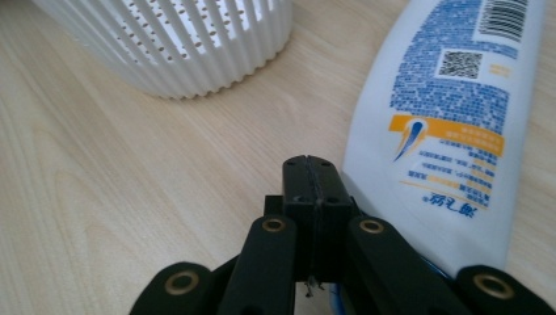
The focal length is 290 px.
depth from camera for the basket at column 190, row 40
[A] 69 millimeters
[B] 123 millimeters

B

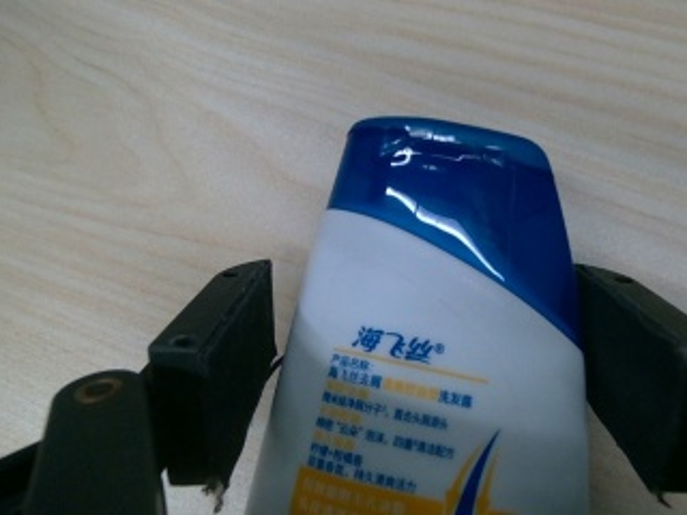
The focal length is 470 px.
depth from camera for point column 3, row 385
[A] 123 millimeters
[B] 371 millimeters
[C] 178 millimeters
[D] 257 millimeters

A

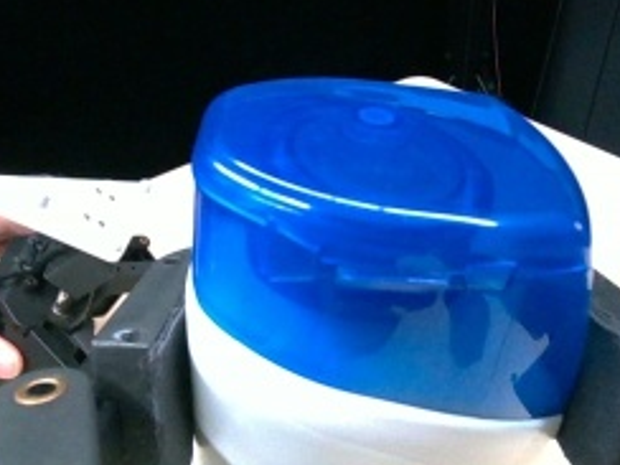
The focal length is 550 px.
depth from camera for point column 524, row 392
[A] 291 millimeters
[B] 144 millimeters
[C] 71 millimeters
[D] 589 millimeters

C

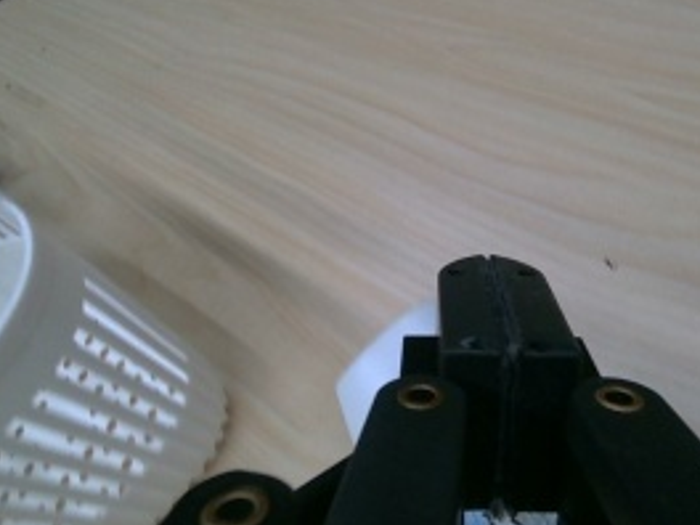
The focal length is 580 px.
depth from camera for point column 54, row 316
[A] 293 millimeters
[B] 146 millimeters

B

